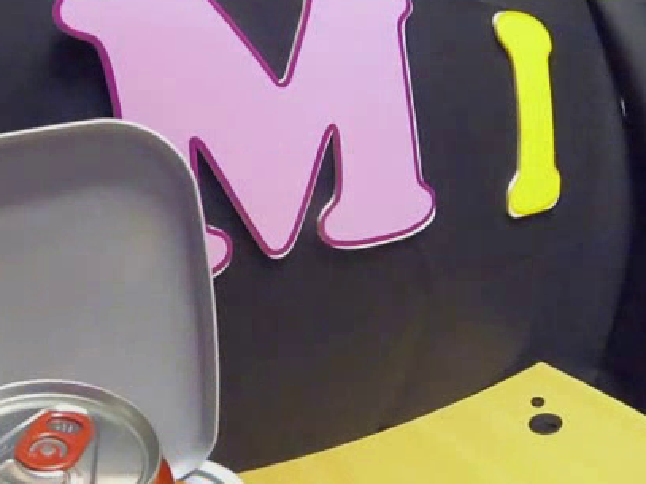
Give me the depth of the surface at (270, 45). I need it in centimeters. 42.2 centimeters.
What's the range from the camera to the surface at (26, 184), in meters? 0.153 meters.
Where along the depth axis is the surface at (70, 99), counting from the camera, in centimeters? 34.1 centimeters.
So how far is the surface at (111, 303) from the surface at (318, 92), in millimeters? 336 millimeters.
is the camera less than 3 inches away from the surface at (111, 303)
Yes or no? No.
